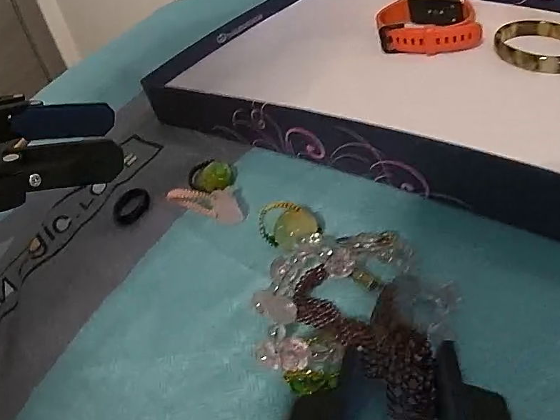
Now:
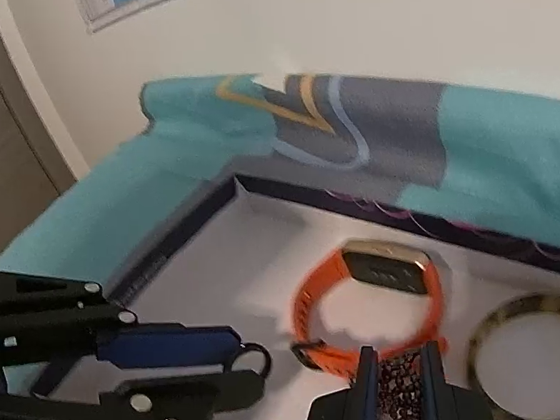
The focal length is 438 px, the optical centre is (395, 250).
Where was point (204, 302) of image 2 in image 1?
[293, 41]
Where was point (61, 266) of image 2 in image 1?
[131, 64]
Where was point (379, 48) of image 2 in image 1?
out of view
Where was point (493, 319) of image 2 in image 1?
[509, 29]
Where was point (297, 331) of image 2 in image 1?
[380, 30]
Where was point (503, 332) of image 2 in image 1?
[515, 39]
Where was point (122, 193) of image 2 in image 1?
[186, 21]
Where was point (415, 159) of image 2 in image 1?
out of view
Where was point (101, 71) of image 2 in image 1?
out of view
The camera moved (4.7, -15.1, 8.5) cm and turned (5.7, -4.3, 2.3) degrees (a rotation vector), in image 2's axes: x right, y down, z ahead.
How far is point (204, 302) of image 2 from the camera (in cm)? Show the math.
Match in image 1: (293, 41)
Lens distortion: too large to triangulate
Depth by eye ≈ 22.6 cm
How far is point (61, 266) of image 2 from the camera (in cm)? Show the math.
Match in image 1: (131, 64)
Lens distortion: too large to triangulate
Depth by eye ≈ 29.5 cm
